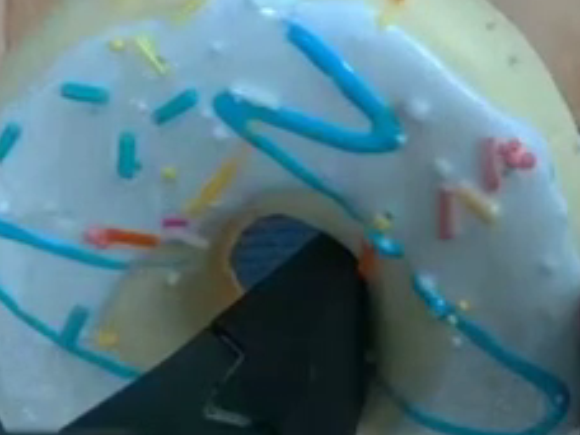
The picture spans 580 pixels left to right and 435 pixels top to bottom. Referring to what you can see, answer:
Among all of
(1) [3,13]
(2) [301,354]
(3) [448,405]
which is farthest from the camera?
(1) [3,13]

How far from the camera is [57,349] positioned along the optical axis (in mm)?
103

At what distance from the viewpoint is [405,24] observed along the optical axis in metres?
0.080

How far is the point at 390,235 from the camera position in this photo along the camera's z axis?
0.284 ft

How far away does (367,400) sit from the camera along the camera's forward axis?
0.100 metres

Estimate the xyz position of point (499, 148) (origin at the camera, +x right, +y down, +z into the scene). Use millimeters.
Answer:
(21, -7, 80)

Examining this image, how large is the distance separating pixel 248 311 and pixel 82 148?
0.027m

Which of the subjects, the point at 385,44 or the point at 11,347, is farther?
the point at 11,347

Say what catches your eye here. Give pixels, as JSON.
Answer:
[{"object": "white-frosted donut", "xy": [268, 220]}]

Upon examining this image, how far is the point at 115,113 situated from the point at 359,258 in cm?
3.1

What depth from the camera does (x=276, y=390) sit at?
6.6 cm

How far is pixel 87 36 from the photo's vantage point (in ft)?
0.283

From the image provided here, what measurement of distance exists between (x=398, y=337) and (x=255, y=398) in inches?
1.27

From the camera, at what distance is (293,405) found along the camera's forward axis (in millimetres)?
65

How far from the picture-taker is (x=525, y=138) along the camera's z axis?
0.080 m

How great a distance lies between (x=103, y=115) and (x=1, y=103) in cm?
1.3

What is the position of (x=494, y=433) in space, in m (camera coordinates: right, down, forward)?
(0.023, 0.024, 0.095)

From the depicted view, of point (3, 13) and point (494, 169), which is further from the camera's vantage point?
point (3, 13)
